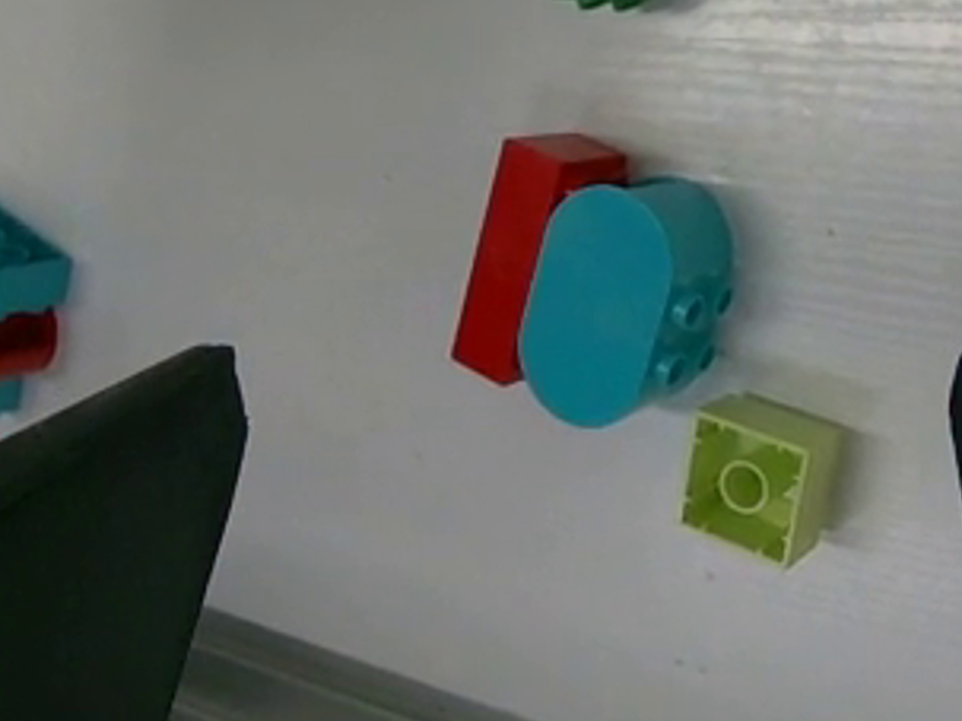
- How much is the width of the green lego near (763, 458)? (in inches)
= 1.4
